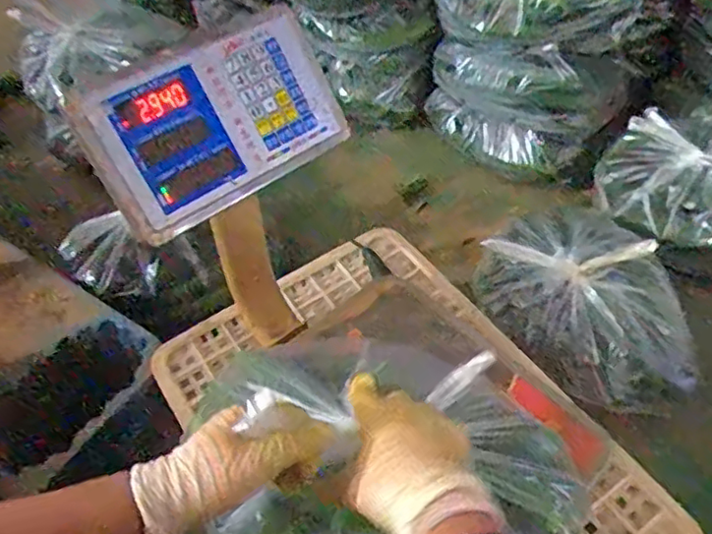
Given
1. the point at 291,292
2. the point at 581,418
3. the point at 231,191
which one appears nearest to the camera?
the point at 231,191

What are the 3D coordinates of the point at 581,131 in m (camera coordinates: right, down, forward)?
(0.415, -0.250, 1.162)

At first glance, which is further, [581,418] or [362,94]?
[362,94]

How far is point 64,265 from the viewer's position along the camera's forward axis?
3.032 ft

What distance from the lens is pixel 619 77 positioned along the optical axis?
1108 mm

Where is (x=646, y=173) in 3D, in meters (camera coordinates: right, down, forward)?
(0.488, -0.157, 1.060)

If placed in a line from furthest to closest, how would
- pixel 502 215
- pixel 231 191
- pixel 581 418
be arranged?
pixel 502 215 → pixel 581 418 → pixel 231 191

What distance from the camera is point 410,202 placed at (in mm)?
1279

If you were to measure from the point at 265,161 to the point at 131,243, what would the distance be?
38.2 centimetres

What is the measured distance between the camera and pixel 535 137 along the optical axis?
1.180m

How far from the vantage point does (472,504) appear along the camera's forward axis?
391 mm

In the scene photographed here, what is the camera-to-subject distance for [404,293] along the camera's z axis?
78.7cm

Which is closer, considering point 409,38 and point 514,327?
point 514,327

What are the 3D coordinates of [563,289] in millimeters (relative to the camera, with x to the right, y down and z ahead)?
(301, 33, 914)

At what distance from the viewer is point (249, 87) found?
606 mm

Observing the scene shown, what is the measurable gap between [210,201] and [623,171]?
30.76 inches

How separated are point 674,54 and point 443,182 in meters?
0.515

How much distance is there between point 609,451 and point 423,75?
2.845 ft

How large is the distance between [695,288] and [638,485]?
44.2 centimetres

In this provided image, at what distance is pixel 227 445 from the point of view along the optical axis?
1.367 ft

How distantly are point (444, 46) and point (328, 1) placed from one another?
242 millimetres

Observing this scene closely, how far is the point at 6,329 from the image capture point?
0.851 m

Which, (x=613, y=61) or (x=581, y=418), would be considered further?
(x=613, y=61)
